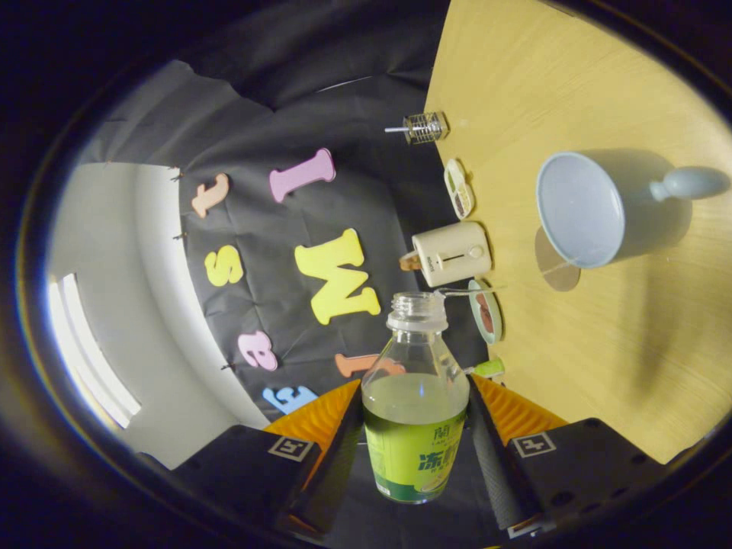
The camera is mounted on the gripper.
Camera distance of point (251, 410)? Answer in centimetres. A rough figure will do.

121 centimetres

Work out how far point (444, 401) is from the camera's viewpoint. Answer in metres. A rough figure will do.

0.10 metres

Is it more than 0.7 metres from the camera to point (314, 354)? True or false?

true

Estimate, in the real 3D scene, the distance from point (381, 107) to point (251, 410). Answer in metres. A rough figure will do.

1.95 metres

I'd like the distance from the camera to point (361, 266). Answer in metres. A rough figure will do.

0.87 metres

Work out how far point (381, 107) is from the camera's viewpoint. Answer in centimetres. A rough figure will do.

74 centimetres

